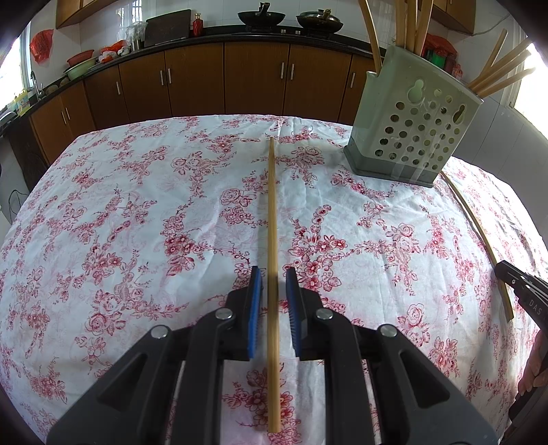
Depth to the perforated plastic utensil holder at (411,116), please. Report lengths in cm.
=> about 15.1 centimeters
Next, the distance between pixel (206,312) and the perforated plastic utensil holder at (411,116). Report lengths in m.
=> about 0.237 meters
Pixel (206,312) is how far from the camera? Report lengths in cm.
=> about 11.4 centimeters
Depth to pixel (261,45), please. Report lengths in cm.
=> about 88.2 centimeters
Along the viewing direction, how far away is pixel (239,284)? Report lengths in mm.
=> about 127 millimeters
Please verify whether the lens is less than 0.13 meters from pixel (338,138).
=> no
